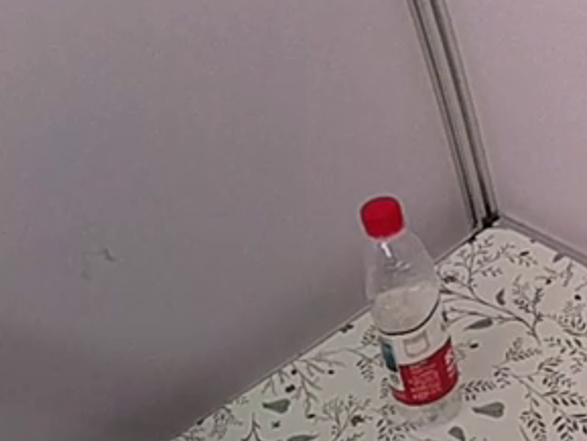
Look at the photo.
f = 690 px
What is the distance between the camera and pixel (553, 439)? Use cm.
That's 55.4 cm.

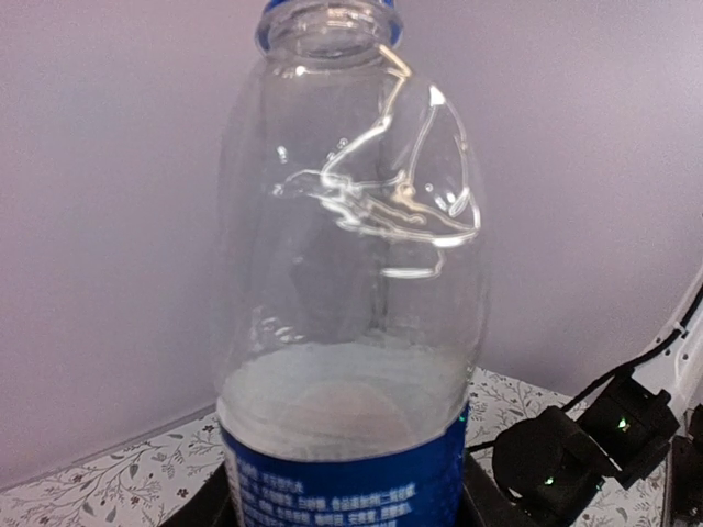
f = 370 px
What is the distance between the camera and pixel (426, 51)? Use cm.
That's 76.0 cm.

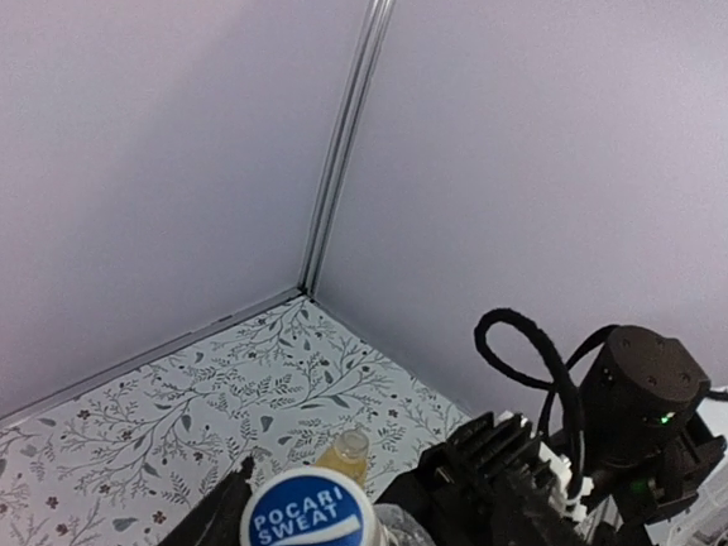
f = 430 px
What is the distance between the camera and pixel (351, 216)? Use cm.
That's 84.5 cm.

